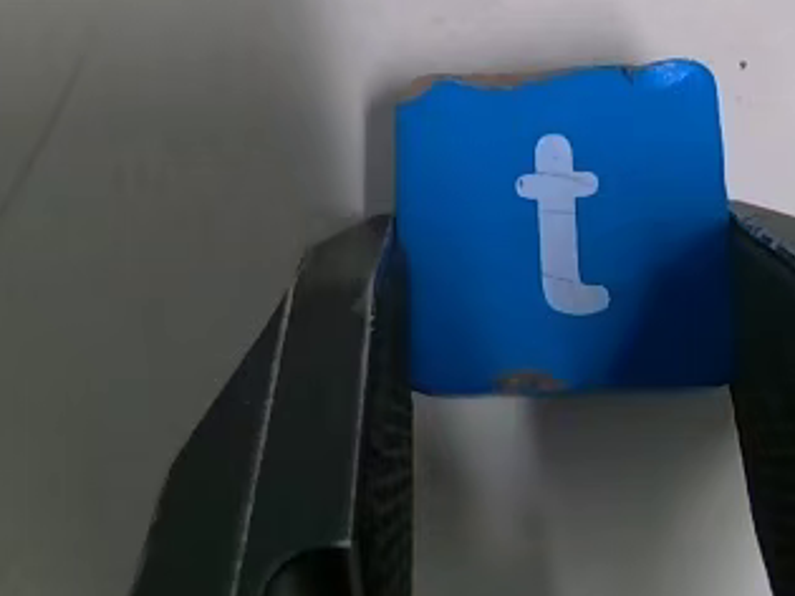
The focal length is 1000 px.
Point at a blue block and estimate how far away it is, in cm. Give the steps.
Location: (564, 203)
Edges: (554, 75), (573, 391)
Apparent size = sqrt((573 - 554)^2 + (391 - 75)^2) = 317 px
Actual size ≈ 3.3 cm
Depth = focal length * actual size / apparent size = 1000 * 3.3 / 317 = 10.4 cm
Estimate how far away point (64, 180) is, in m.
0.11
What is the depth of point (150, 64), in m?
0.11
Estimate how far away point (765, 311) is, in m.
0.08
